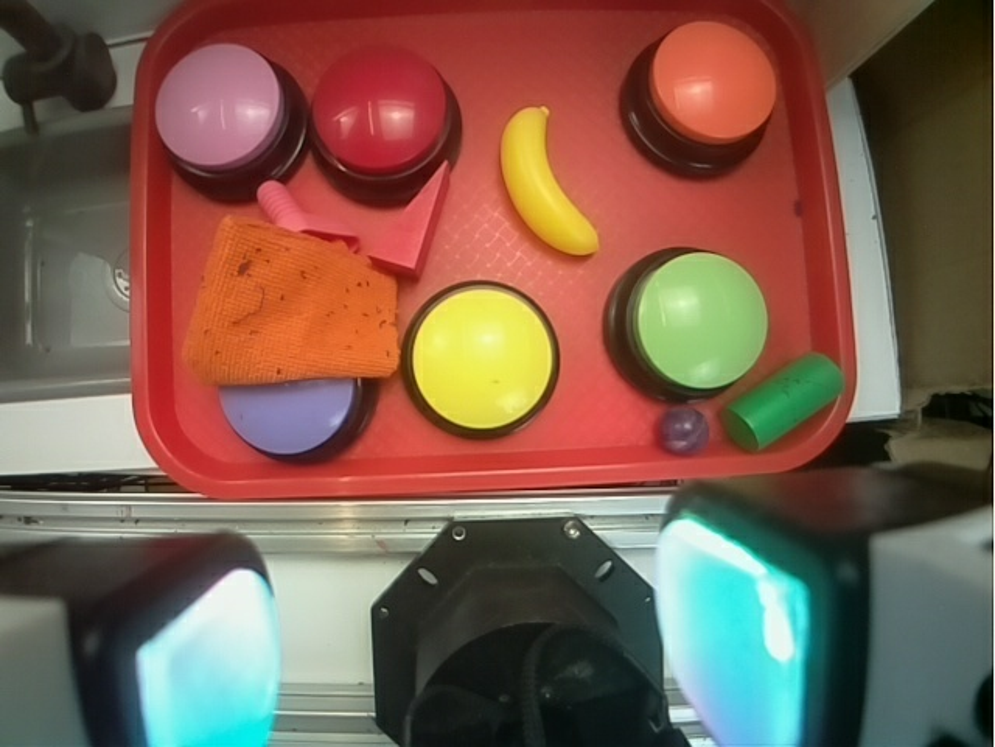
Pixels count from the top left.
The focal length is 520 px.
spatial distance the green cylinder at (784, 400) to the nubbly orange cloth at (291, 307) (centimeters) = 25.8
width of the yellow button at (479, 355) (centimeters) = 8.0
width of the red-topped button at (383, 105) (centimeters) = 7.4
